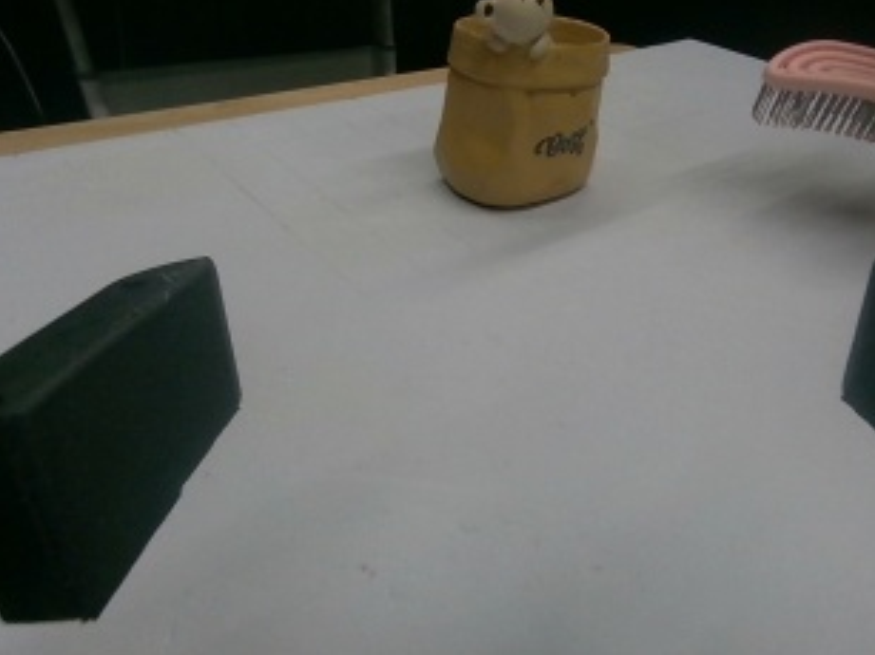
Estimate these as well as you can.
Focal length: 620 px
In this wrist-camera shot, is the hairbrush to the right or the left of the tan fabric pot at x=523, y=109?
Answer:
right
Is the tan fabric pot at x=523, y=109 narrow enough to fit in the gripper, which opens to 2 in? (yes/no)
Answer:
no
